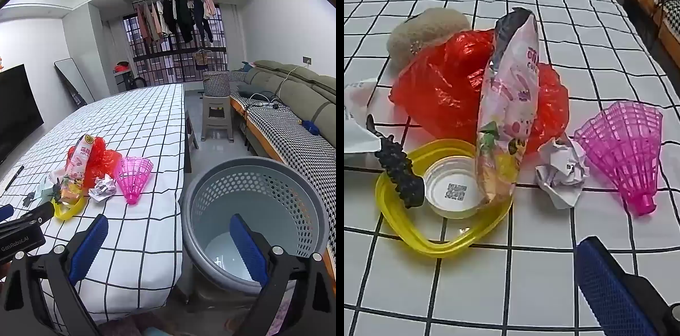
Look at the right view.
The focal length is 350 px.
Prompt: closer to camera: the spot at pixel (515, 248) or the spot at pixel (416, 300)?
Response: the spot at pixel (416, 300)

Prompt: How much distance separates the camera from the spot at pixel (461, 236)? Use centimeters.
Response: approx. 19.4 cm

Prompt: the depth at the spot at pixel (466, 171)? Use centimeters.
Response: approx. 21.9 cm

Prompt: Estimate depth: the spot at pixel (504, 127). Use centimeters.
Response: approx. 18.3 cm

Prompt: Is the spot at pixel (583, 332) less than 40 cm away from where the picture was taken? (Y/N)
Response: Y

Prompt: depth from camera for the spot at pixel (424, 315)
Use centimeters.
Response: approx. 16.8 cm

